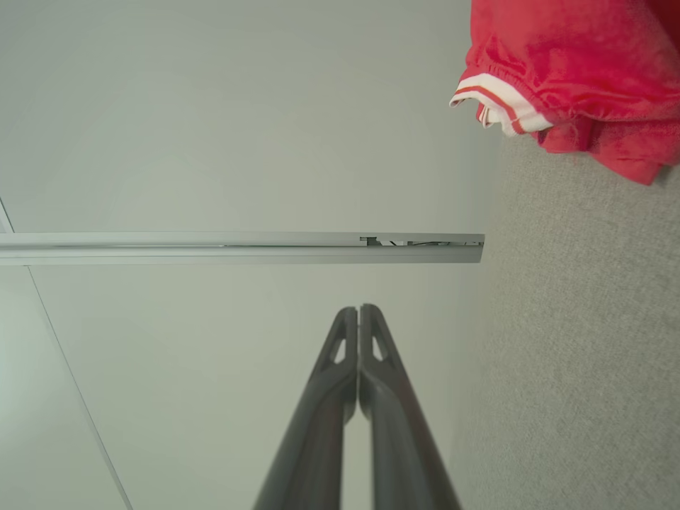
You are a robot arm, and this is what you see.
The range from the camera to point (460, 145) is 66.9 cm.
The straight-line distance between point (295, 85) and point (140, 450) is 108.2 cm.
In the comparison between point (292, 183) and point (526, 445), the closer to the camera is point (526, 445).
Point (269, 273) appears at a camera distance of 78.6 cm.
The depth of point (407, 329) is 81.4 cm.
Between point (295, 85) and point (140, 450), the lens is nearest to point (295, 85).
